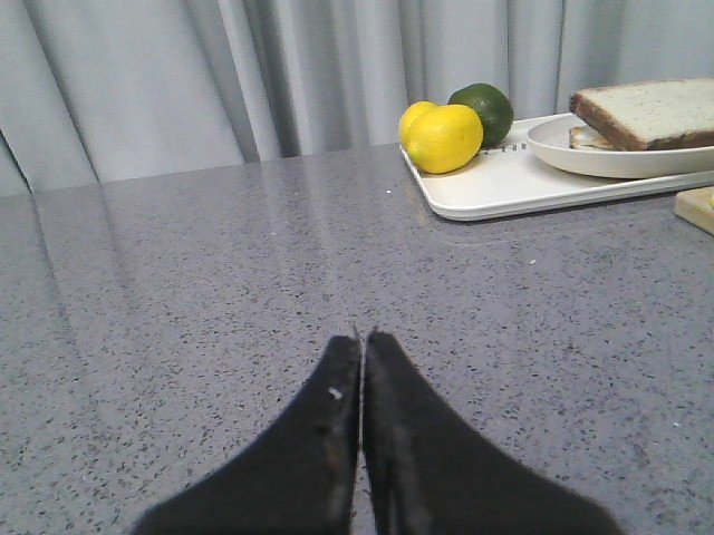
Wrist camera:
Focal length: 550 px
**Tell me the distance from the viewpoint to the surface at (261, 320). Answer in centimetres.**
About 32.3 centimetres

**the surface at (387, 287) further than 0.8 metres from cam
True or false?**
False

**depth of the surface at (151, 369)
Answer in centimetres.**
About 29.2 centimetres

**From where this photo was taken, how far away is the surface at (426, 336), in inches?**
About 11.1 inches

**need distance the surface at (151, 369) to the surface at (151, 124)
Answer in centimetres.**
About 46.9 centimetres

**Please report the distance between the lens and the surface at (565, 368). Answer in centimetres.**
About 24.2 centimetres

